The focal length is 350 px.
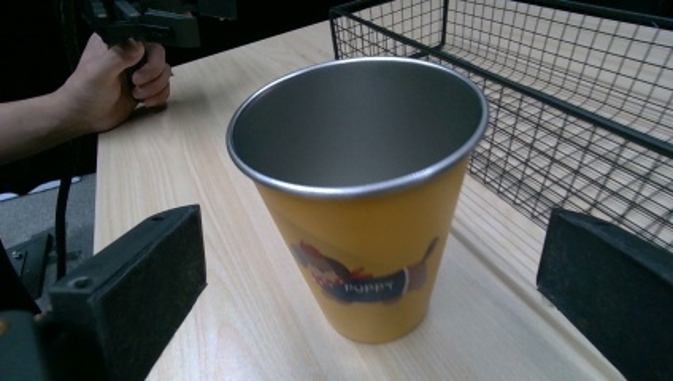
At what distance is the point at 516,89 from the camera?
178mm

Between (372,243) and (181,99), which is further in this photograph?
(181,99)

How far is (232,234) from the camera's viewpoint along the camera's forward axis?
0.237m

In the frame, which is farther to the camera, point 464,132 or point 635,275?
point 464,132

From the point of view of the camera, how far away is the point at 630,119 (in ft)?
0.883

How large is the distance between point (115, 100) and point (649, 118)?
1.572ft

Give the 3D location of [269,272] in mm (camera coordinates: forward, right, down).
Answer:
(209, -41, 50)

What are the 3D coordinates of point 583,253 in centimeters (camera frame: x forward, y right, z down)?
(7.8, 5.6, 1.4)

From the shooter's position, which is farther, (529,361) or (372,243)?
(529,361)

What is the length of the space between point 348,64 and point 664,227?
0.200 m

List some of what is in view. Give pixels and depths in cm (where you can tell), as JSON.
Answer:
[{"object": "basket", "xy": [556, 96]}, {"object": "cup", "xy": [365, 197], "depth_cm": 8.6}]

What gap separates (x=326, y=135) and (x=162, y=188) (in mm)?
189

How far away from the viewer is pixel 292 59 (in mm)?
463

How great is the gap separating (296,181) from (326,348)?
0.084 metres

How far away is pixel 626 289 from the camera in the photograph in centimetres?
6.8

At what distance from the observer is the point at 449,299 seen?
0.181m

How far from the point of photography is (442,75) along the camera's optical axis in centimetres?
12.9

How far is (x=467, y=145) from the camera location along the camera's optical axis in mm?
92
